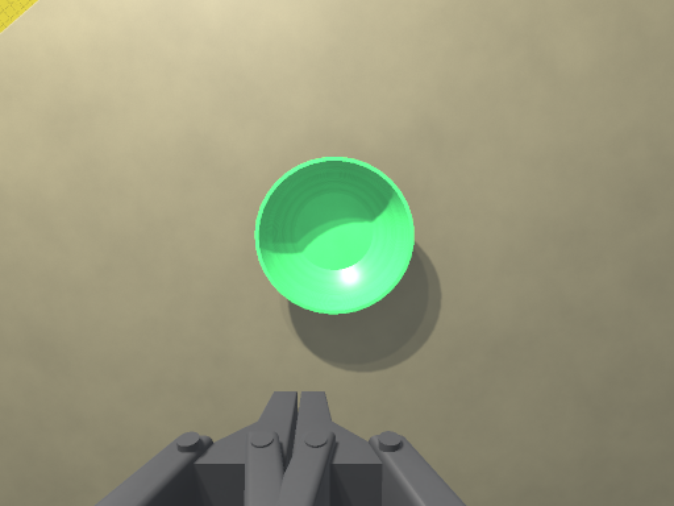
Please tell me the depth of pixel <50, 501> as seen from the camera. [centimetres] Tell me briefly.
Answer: Pixel <50, 501> appears at a camera distance of 41.3 cm.
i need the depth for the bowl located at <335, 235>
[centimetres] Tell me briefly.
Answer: From the viewpoint of this photo, the bowl located at <335, 235> is 36.0 cm away.
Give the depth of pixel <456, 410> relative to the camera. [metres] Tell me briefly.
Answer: Pixel <456, 410> lies at roughly 0.400 m from the camera.
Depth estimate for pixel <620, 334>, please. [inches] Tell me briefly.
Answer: The estimated depth of pixel <620, 334> from the camera is 15.2 in.
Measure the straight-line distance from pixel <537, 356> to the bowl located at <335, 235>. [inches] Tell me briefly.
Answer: The actual distance between pixel <537, 356> and the bowl located at <335, 235> is close to 8.7 in.
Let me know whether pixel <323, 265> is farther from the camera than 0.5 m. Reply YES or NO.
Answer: NO
